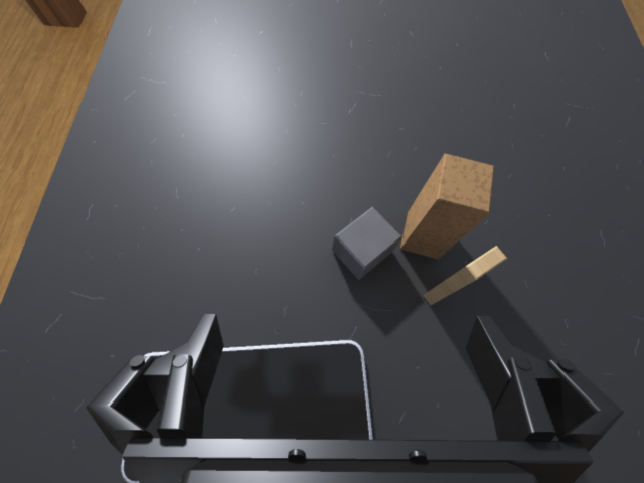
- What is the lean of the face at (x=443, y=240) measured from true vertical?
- 0 degrees
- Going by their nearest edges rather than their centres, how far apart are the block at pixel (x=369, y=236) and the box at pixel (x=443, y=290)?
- 38 millimetres
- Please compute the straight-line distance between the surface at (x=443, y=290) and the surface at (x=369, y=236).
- 58 millimetres
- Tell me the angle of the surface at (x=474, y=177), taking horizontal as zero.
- 0 degrees
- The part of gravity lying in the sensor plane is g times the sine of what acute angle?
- 22 degrees
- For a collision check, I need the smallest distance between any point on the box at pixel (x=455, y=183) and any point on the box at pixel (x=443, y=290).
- 17 millimetres
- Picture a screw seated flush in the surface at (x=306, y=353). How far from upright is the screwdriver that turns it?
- 0 degrees
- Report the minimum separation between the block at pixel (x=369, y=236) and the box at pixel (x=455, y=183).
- 6 millimetres
